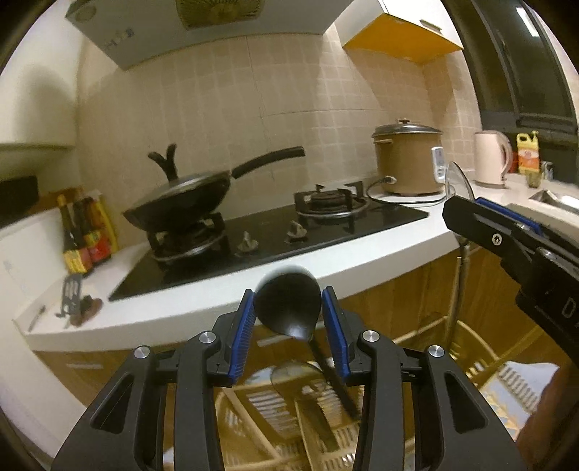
Operator: What's the camera's distance to the slatted wooden utensil holder at 253,402?
Robot: Estimated at 4.9 inches.
Operator: what depth is the black plastic spoon at 290,308 at
Robot: The depth is 4.4 inches.
Operator: What's the 3D distance the slatted wooden utensil holder at 253,402 to pixel 245,57?
Robot: I get 39.1 inches.
